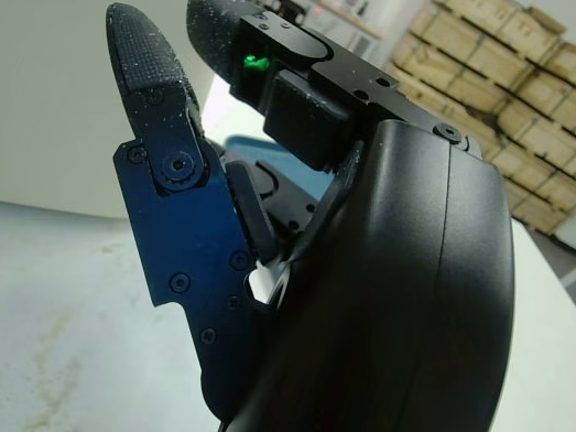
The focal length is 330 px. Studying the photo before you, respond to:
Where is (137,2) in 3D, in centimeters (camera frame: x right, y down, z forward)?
(-6.7, -9.5, 14.1)

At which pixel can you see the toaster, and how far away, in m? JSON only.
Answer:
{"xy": [25, 82], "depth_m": 0.151}

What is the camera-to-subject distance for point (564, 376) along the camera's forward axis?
1.263ft

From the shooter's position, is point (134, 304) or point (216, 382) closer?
point (216, 382)

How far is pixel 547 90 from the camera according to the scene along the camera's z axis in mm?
2552

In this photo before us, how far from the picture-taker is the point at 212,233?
0.07 m

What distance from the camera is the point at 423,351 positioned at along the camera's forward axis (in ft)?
0.17

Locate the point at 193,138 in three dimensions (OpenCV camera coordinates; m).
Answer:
(-0.021, -0.018, 0.074)

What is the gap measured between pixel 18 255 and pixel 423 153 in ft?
0.71

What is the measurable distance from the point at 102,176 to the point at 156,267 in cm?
15.6

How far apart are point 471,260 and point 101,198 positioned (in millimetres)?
215

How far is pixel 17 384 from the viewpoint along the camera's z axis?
0.480 ft

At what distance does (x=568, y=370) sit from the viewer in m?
0.40

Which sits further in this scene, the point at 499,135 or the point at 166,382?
the point at 499,135

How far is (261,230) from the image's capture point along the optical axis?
79 millimetres

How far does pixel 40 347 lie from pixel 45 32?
14.7 centimetres

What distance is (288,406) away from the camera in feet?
0.18

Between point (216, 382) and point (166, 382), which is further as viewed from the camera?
point (166, 382)
